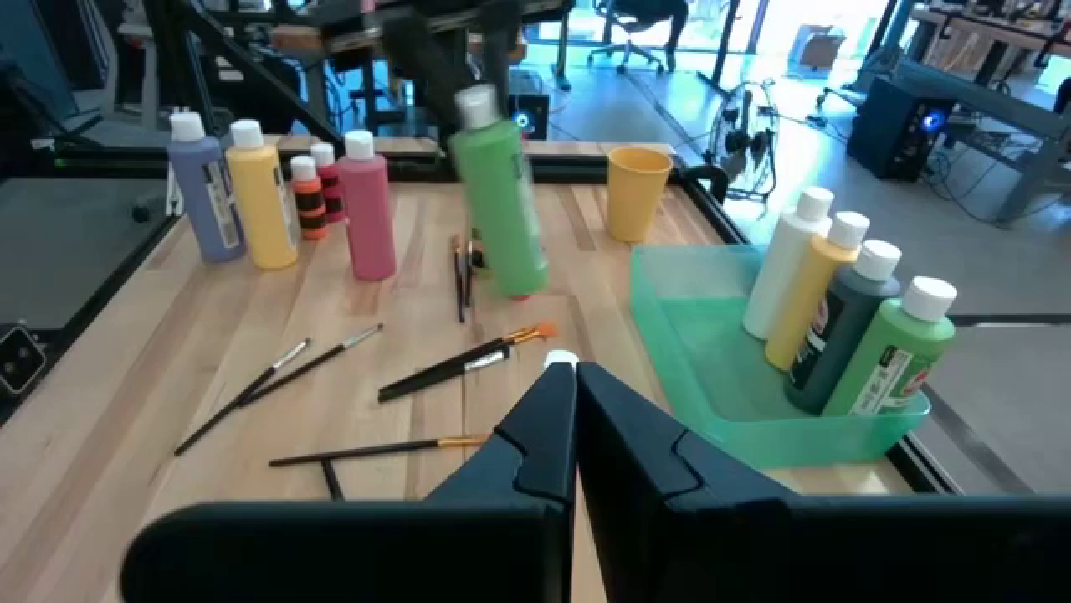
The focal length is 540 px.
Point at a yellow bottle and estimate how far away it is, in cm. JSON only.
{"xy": [830, 252], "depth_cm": 46.1}
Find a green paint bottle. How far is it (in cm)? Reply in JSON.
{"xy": [909, 335], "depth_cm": 37.5}
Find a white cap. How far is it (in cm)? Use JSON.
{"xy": [931, 293], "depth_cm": 36.9}
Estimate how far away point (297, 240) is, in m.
0.676
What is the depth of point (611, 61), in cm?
486.8
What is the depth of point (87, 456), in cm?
40.6
